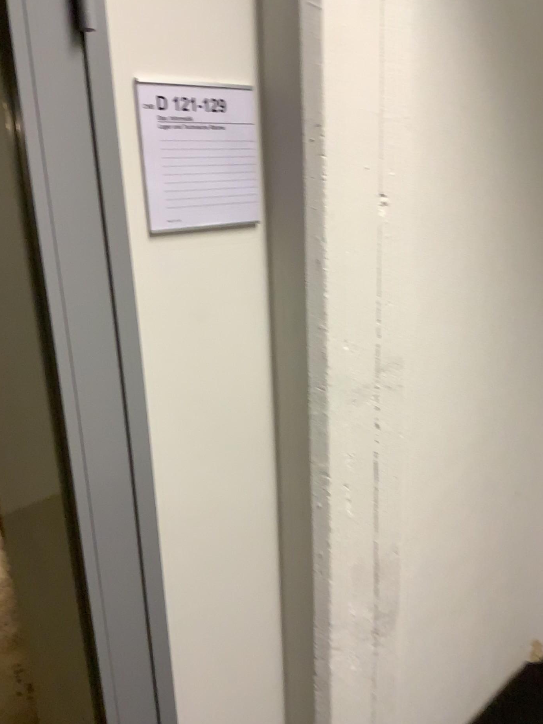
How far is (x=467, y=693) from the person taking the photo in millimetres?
1840

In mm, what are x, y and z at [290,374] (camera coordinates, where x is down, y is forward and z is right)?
(23, 1142, 34)

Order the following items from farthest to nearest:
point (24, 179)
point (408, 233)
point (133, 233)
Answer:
point (408, 233), point (133, 233), point (24, 179)

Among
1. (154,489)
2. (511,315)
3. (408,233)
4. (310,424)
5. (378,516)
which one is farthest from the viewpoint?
(511,315)

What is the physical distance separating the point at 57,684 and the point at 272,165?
1479 millimetres

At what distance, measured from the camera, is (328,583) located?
1.23 metres

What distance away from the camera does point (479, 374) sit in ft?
4.97

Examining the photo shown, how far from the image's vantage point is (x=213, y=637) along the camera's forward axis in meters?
1.23

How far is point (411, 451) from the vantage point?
138 centimetres

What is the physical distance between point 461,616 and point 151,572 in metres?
1.02

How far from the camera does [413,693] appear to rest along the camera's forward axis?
1603 mm

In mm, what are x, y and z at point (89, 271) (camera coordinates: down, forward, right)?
(-130, 900, -261)

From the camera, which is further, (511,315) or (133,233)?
(511,315)

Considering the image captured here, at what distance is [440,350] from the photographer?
138 centimetres

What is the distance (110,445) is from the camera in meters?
0.98

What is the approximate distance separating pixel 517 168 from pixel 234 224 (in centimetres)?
78

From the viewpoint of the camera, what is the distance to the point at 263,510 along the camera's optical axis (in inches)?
49.2

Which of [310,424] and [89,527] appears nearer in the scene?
[89,527]

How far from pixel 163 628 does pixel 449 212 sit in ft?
3.22

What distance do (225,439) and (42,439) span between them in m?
0.49

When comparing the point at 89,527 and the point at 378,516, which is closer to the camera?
the point at 89,527

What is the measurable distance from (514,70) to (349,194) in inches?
24.2

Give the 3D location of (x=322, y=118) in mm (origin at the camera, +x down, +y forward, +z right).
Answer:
(-385, 985, 81)
